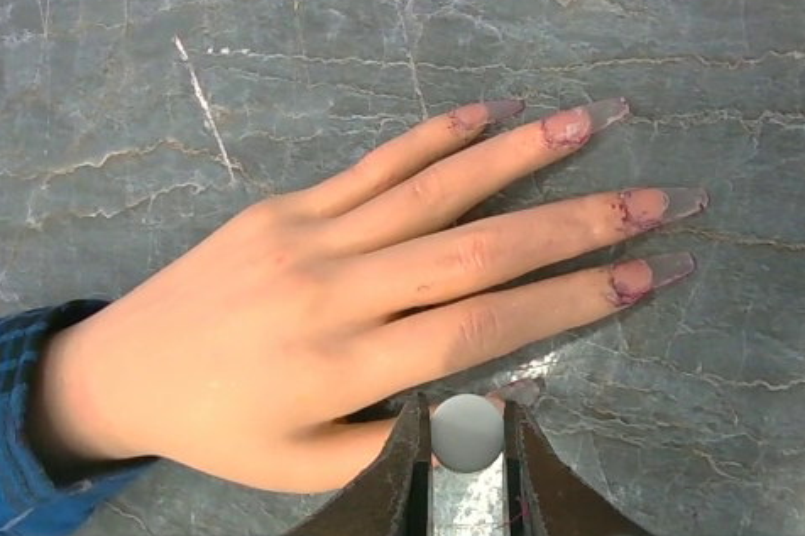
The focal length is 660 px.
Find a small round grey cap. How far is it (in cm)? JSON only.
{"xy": [469, 423], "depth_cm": 13.1}
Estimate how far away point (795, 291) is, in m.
0.17
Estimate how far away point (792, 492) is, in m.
0.16
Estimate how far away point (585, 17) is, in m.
0.19
